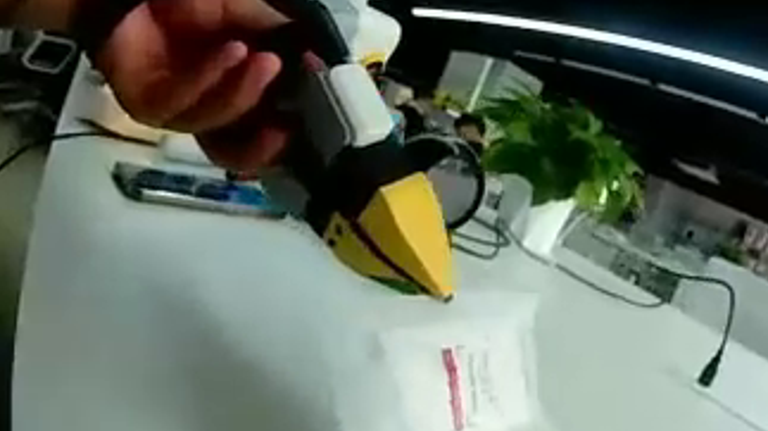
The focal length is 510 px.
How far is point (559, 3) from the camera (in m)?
4.173
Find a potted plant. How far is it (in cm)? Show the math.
Pixel: (555, 144)
Edge pixels: (524, 92), (583, 209)
Size in the image = sqrt((583 - 524)**2 + (209 - 92)**2) = 131 px
Real size ~ 25.7 cm
Distance = focal length * real size / size in the image = 510 * 25.7 / 131 = 100.1 cm
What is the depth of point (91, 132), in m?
0.467
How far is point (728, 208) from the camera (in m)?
4.707
